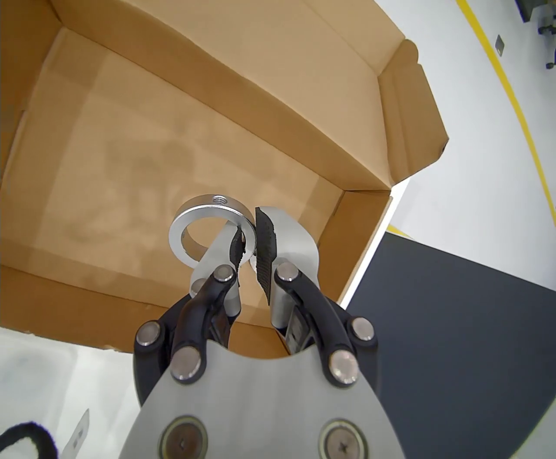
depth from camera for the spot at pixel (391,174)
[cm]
20.8 centimeters
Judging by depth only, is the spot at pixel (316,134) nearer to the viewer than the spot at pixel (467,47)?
yes
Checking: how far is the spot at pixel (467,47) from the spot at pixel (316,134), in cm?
195.5 centimeters
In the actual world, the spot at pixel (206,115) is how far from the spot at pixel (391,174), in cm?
19.1 centimeters
